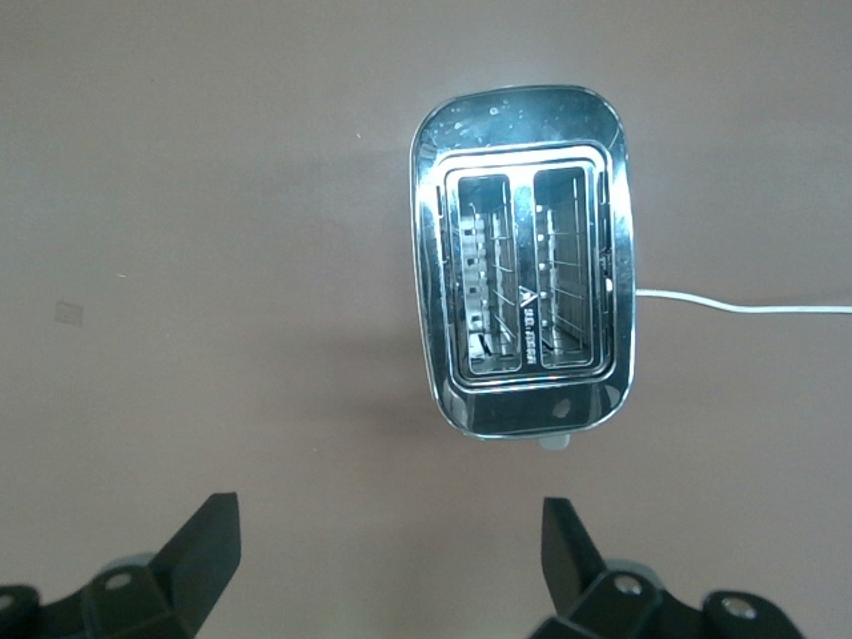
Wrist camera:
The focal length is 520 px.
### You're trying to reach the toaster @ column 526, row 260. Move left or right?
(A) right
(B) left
A

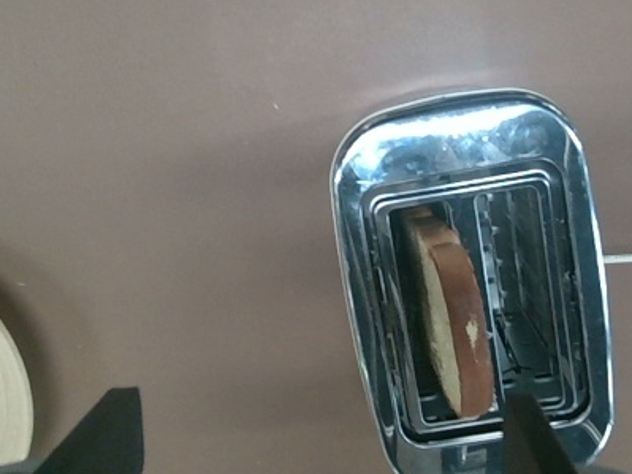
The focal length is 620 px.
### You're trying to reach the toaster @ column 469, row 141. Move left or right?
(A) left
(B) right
B

